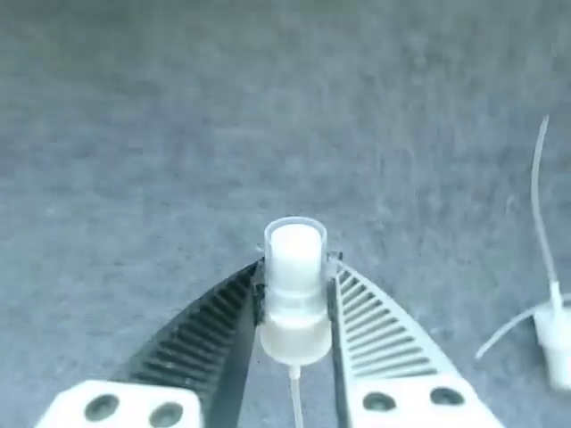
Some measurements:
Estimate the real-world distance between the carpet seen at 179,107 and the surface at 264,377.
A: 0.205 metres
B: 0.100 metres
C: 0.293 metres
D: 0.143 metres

A

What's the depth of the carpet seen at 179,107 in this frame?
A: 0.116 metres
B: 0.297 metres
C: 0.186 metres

B

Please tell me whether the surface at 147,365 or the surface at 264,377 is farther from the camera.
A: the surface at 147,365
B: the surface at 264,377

B

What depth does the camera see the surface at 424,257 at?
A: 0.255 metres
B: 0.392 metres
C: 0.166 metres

A

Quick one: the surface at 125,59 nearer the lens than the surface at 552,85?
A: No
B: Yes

A

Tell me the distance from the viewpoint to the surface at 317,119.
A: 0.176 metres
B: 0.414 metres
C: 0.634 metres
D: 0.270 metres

D

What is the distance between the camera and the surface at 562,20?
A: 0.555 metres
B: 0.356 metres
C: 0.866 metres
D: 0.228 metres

D

